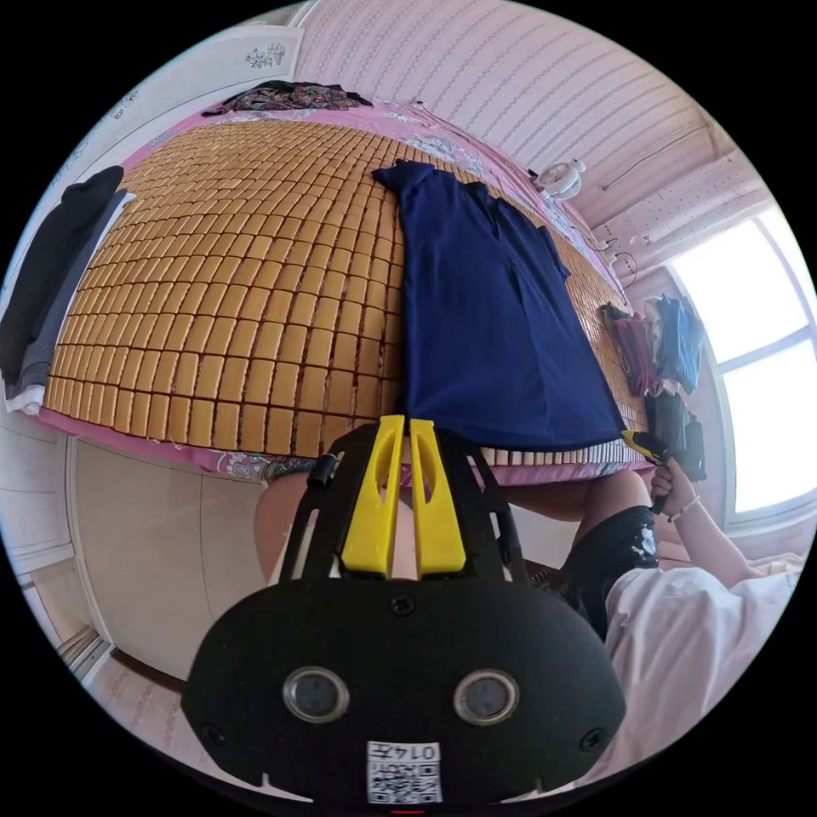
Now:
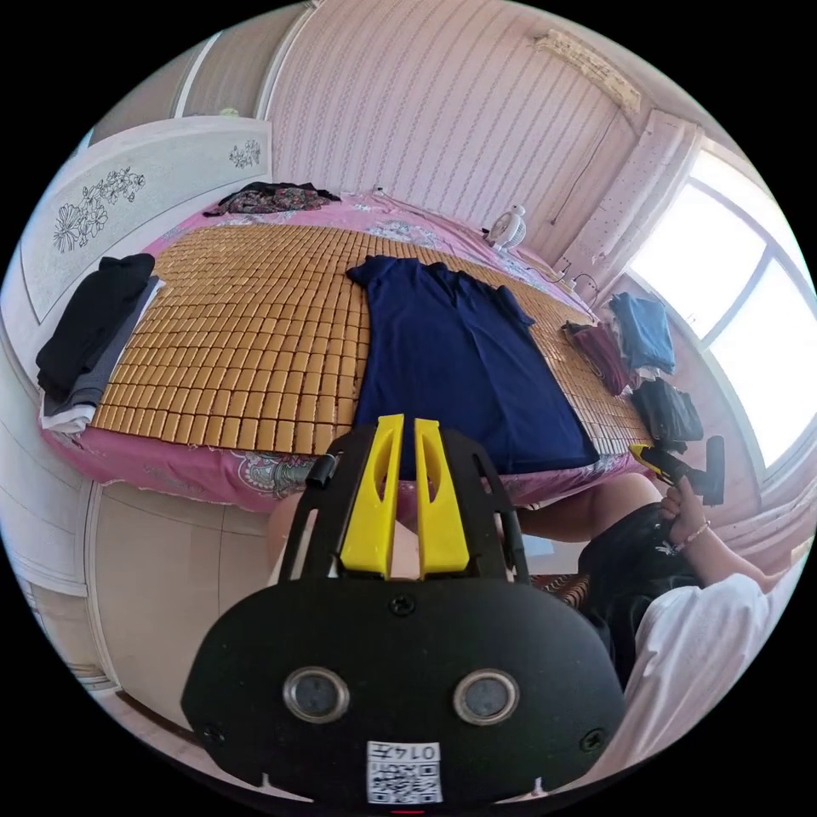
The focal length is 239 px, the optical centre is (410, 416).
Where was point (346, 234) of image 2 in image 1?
[378, 139]
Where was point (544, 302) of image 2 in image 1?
[587, 272]
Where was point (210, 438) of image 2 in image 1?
[175, 430]
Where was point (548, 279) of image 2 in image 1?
[590, 245]
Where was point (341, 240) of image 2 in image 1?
[371, 144]
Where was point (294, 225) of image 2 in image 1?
[311, 123]
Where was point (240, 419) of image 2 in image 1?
[213, 402]
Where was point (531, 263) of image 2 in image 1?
[574, 221]
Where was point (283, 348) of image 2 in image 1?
[279, 284]
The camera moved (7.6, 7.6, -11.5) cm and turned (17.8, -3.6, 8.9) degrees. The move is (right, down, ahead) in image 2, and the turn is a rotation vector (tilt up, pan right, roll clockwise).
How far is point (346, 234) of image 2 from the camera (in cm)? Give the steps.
In image 1: (378, 139)
Lens distortion: too large to triangulate
Estimated depth ≈ 81.4 cm
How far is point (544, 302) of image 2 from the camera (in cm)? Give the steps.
In image 1: (587, 272)
Lens distortion: too large to triangulate
Estimated depth ≈ 105.5 cm
